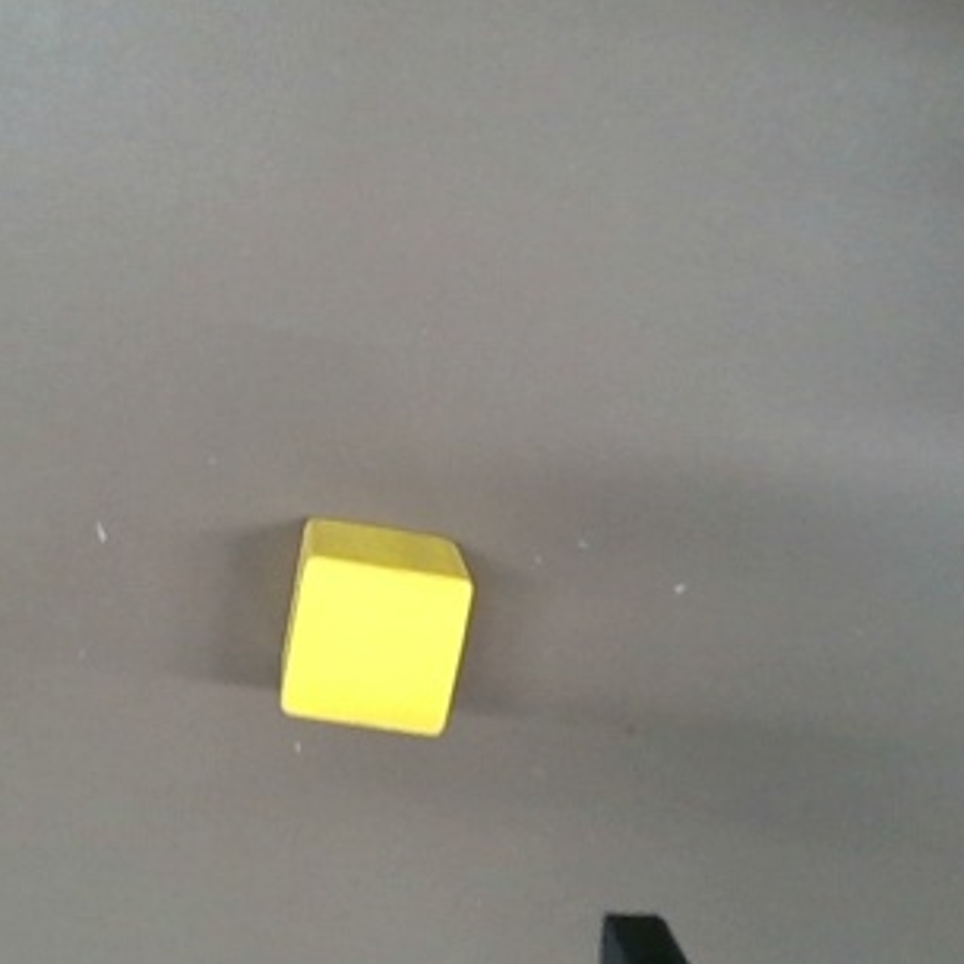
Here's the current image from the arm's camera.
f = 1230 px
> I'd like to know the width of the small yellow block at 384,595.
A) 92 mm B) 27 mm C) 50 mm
C) 50 mm
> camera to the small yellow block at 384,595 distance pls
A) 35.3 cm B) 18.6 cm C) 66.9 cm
A) 35.3 cm
